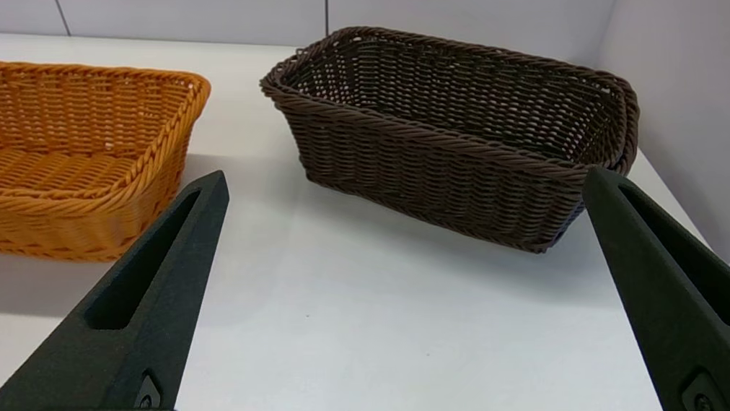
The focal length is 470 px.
Tell me the distance between the dark basket at (454, 149) and the surface at (718, 128).
Answer: It comes to 33.0 cm.
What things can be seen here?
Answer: There are two woven baskets, a white surface, pale walls or panels and two dark gripper fingers.
How far does the desk at (361, 345) lie from the point of view of this shot?
Answer: About 32.9 cm.
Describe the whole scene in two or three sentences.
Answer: Two woven baskets sit on a smooth white surface, an orange-brown one at the left and a dark brown one towards the back. Both look empty, and there are pale walls or panels behind them. The two dark fingers of a gripper reach in from the lower left and right.
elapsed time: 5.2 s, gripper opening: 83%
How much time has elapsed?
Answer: The elapsed time is 5.2 s.
Report the depth value at the dark basket at (454, 149).
Answer: Around 35.2 cm.
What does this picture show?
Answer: It shows a gripper's view of two empty-looking woven baskets, one orange-brown and one dark brown, on a white surface.
Quick check: how far is the surface at (11, 6) from the desk at (361, 345)?
Answer: 81.7 cm
